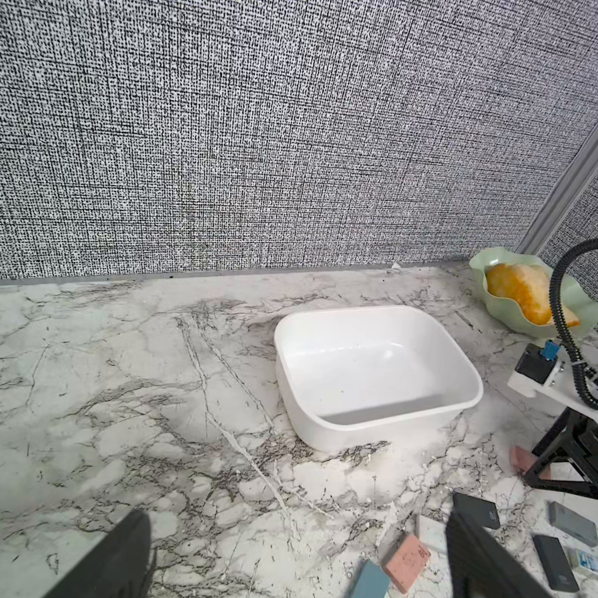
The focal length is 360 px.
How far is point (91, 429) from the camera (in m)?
0.36
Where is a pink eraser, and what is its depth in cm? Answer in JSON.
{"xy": [407, 563], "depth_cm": 32.8}
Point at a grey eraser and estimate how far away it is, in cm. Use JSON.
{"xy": [576, 525], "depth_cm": 39.4}
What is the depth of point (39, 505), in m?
0.31
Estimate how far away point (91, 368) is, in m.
0.41
